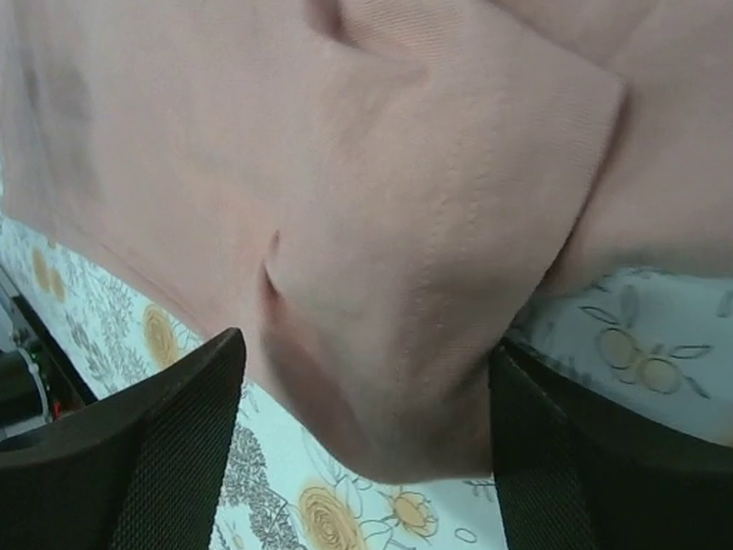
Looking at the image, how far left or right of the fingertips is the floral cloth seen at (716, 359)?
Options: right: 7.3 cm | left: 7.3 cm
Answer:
right: 7.3 cm
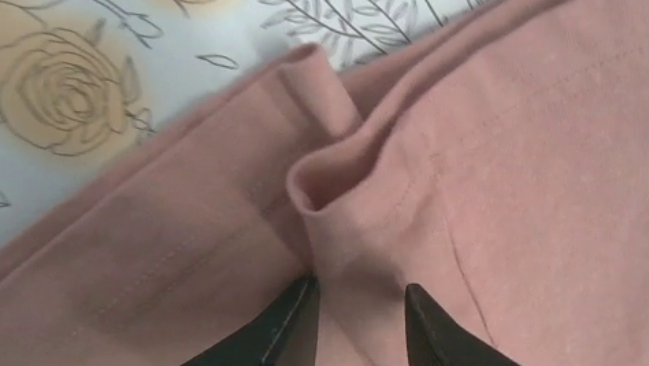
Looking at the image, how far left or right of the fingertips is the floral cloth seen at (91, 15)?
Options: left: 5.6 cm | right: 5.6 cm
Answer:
left: 5.6 cm
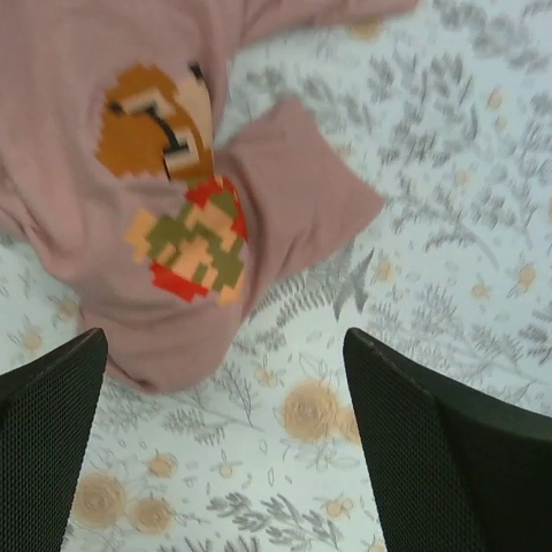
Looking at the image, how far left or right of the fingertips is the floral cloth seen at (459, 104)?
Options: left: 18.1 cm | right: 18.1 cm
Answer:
right: 18.1 cm
